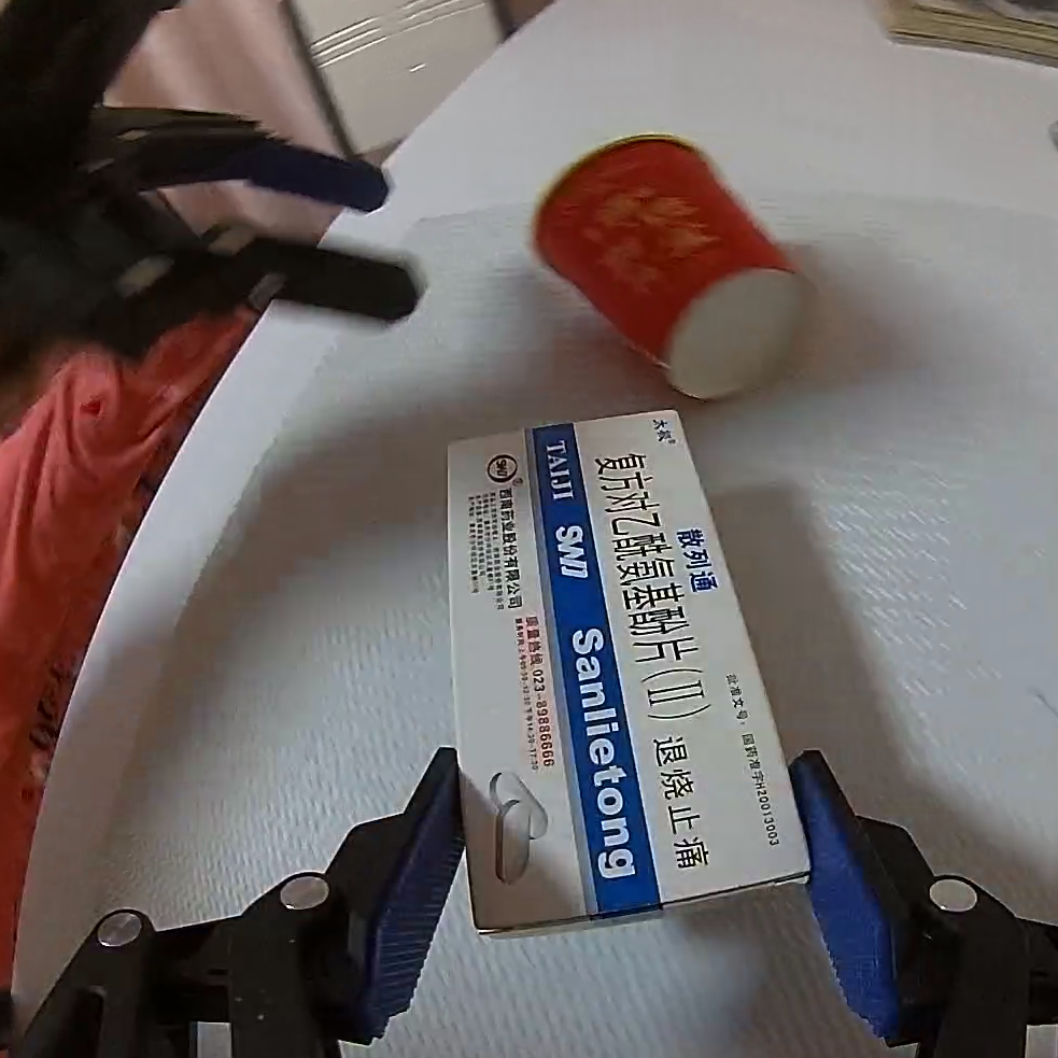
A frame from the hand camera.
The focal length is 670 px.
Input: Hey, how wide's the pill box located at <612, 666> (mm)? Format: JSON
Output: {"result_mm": 56}
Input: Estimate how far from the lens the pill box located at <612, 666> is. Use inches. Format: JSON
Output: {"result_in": 4.7}
